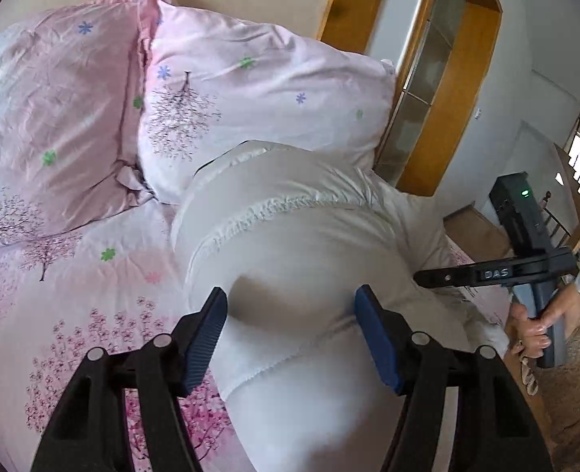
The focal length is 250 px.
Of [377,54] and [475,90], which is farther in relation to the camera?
[475,90]

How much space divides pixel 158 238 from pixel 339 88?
0.41 m

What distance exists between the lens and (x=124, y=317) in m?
0.23

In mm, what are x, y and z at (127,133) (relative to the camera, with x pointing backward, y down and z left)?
(-328, -171, 276)

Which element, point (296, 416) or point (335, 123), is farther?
point (335, 123)

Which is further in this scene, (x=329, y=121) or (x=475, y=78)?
(x=475, y=78)

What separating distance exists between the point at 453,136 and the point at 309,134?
151.5 centimetres

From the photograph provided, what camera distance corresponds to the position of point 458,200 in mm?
2099

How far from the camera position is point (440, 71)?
4.066ft

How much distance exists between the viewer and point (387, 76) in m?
0.46

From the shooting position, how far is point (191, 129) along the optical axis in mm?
344

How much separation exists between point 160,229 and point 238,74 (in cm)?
27.5

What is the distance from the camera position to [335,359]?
0.10 m

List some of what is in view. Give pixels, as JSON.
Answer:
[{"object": "pale grey-white quilted puffer jacket", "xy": [294, 250]}]

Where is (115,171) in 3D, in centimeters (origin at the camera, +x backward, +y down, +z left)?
(-33.3, -10.7, 29.5)

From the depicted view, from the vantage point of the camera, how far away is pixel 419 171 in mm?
1634

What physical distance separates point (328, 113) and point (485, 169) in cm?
270.8

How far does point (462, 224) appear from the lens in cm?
258.5
